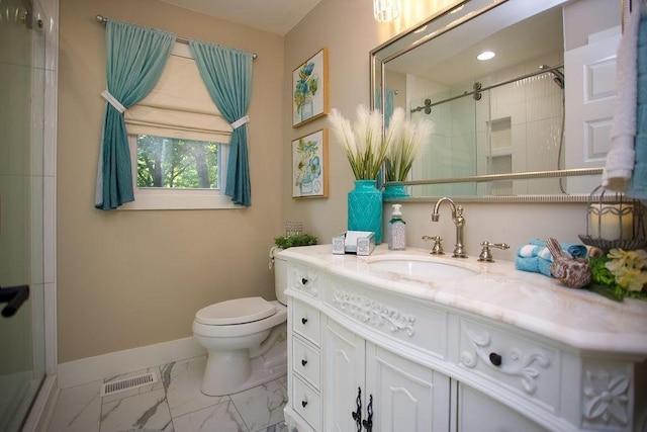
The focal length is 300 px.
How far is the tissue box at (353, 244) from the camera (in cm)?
124.3
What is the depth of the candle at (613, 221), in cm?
74.5
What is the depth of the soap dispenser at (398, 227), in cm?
128.4
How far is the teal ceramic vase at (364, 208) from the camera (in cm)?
138.4
